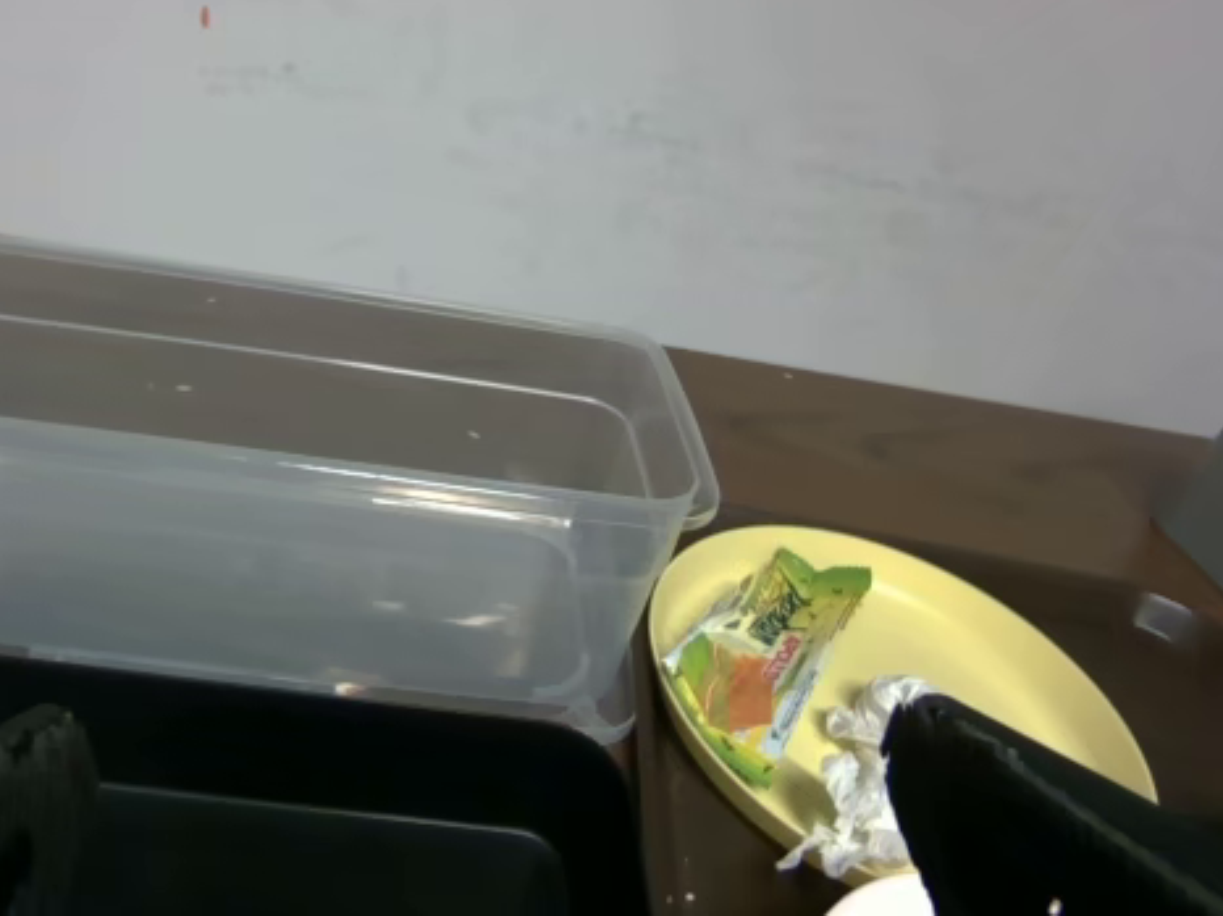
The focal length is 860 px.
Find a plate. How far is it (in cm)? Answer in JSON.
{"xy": [977, 657], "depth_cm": 36.1}
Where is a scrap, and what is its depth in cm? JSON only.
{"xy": [851, 770], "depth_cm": 29.1}
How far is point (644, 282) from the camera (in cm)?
59.2
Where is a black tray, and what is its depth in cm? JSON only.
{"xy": [297, 799], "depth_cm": 26.3}
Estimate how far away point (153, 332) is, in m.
0.38
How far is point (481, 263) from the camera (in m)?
0.59
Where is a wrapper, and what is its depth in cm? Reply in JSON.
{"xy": [772, 652], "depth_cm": 33.8}
